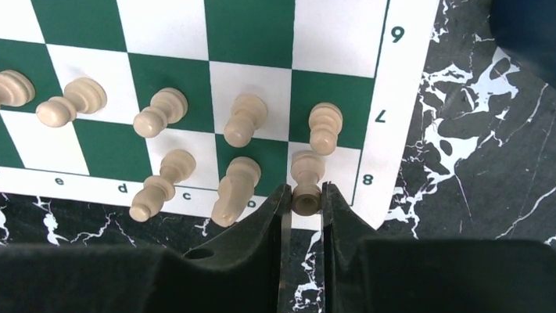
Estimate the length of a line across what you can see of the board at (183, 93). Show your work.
Actual size ≈ 18.1 cm
Edge pixels: (37, 93), (416, 93)
Apparent size = 416 − 37 = 379 px
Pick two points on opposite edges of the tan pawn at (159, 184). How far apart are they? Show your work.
Actual size ≈ 1.4 cm
Edge pixels: (150, 177), (173, 196)
Apparent size = √((173 − 150)² + (196 − 177)²) = 30 px
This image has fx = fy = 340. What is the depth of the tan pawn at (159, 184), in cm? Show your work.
Depth = focal length × actual size / apparent size = 340 × 1.4 / 30 = 15.9 cm
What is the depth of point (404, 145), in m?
0.166
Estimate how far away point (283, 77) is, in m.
0.151
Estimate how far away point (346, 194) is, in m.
0.184
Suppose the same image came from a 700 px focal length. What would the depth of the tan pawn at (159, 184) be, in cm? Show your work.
Depth = focal length × actual size / apparent size = 700 × 1.4 / 30 = 32.7 cm
